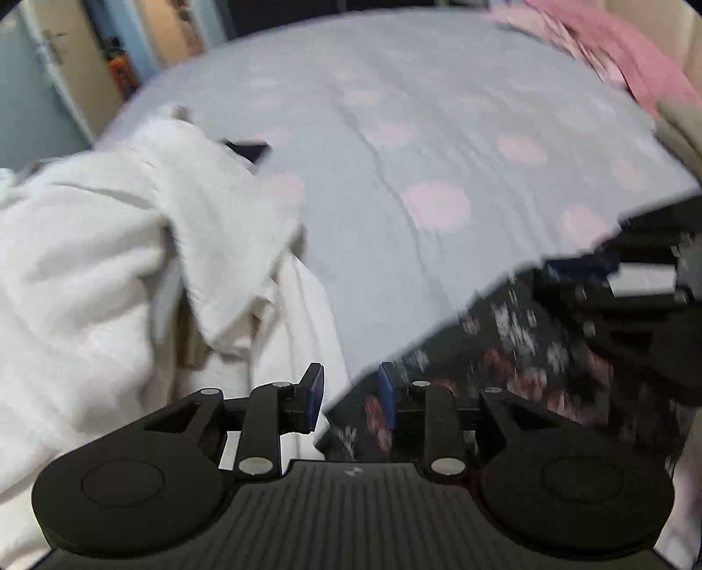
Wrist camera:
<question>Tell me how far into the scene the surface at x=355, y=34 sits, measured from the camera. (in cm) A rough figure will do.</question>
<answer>~72 cm</answer>
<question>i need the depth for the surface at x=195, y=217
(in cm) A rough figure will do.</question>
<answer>~22 cm</answer>
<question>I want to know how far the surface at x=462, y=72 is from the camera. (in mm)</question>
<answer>~504 mm</answer>
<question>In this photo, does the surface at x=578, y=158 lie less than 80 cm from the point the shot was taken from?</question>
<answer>yep</answer>
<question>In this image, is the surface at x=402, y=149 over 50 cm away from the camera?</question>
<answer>nope</answer>
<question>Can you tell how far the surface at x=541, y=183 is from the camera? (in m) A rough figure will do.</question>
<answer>~0.32 m</answer>
